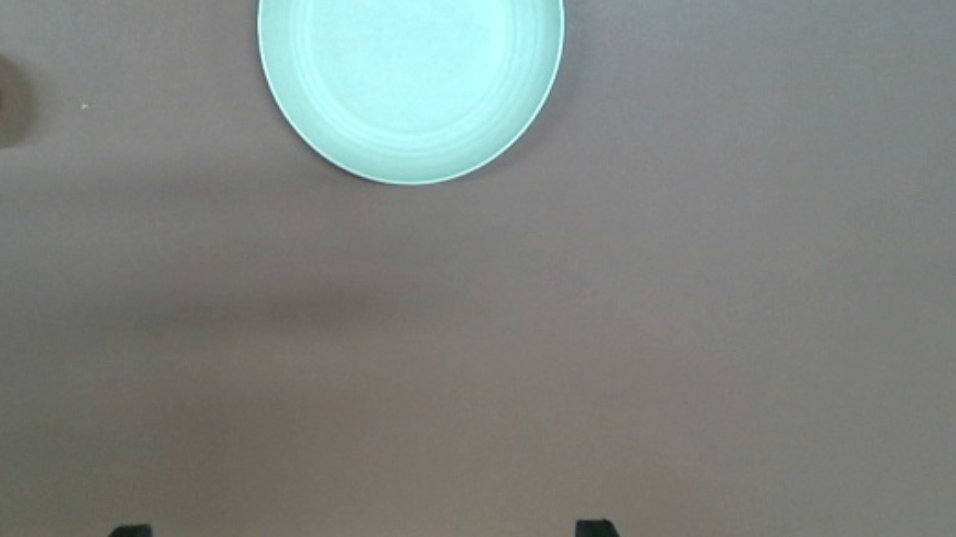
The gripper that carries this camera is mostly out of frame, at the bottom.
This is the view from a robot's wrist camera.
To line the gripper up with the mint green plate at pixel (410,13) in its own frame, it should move 13 millimetres right and 210 millimetres up.
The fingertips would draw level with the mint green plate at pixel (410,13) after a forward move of 391 millimetres.
